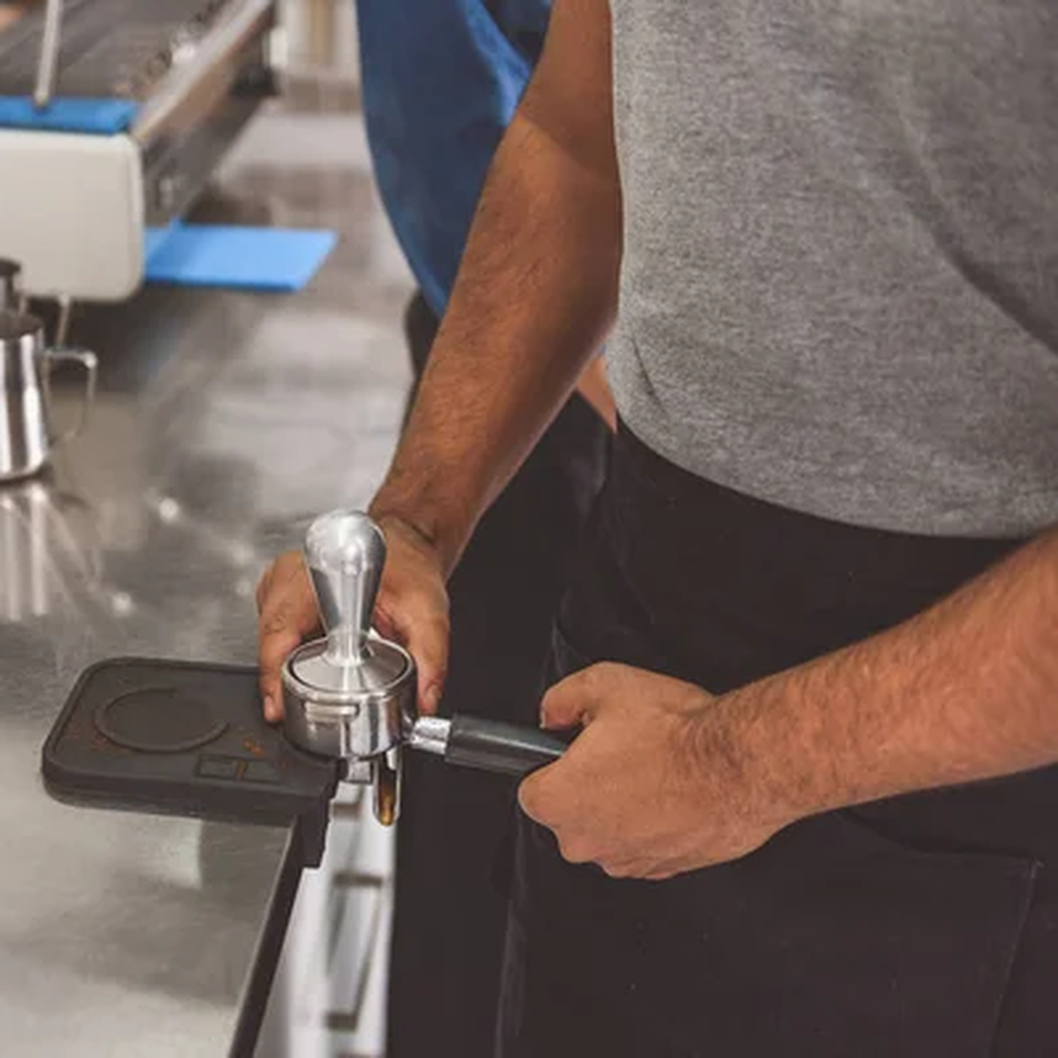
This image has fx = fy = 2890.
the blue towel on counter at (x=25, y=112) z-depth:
7.8 ft
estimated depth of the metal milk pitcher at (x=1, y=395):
7.1 ft
